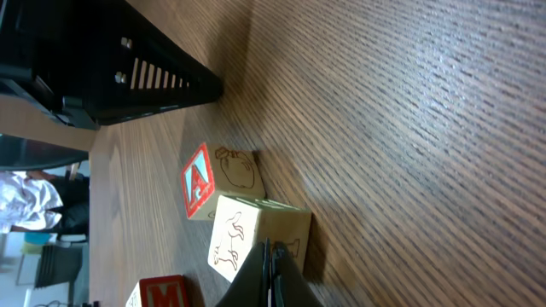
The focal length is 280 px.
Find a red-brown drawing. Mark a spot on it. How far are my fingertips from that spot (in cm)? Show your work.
Where the fingertips would meet: at (269, 254), depth: about 9.5 cm
Red-brown drawing: at (226, 255), depth: about 10.7 cm
Ahead = object depth - fingertip depth = 10.7 - 9.5 = 1.2 cm
Right of the fingertips: about -1.7 cm
Down from the fingertips: about 0.5 cm
Distance = sqrt(ahead^2 + right^2 + down^2) = sqrt(1.2^2 + (-1.7)^2 + 0.5^2) = 2.1 cm
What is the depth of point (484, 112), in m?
0.076
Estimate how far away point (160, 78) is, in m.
0.177
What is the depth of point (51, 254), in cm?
214.7
